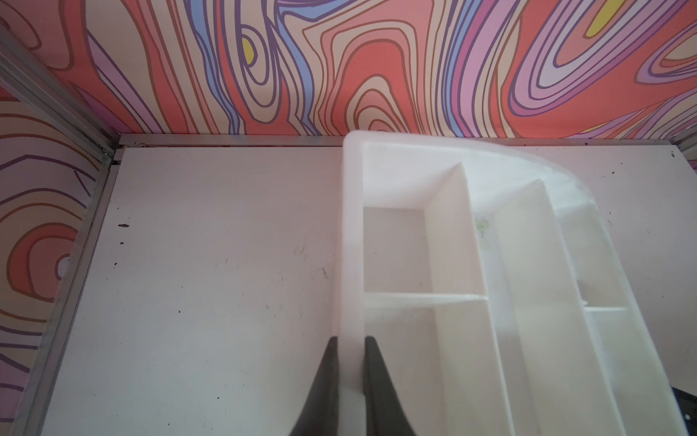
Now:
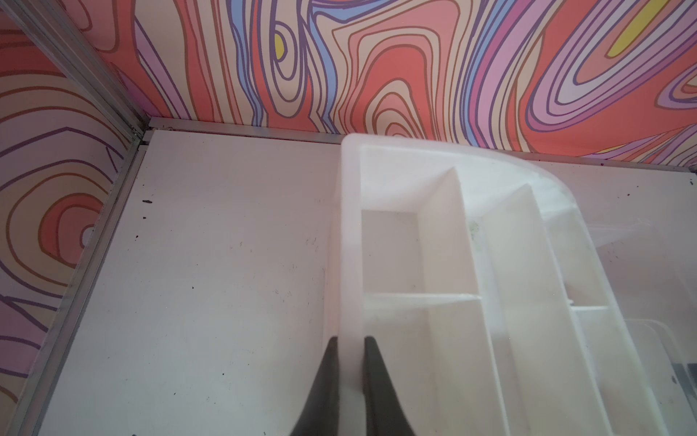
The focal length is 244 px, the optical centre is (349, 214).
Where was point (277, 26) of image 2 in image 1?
[243, 30]
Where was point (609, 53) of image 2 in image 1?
[587, 34]
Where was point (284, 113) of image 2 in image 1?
[261, 118]
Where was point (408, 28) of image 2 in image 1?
[382, 22]
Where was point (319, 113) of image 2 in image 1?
[298, 116]
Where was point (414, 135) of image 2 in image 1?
[398, 130]
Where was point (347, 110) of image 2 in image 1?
[327, 111]
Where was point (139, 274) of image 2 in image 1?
[122, 302]
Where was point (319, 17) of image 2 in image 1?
[287, 18]
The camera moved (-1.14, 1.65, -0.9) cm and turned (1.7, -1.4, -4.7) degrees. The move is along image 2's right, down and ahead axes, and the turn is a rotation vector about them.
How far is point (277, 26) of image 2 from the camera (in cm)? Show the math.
Same point in image 1: (243, 30)
Lens distortion: small, but non-square pixels can throw off triangulation
Estimated depth ≈ 32.3 cm
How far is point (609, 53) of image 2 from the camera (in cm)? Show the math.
Same point in image 1: (587, 34)
Lens distortion: small, but non-square pixels can throw off triangulation
Estimated depth ≈ 35.4 cm
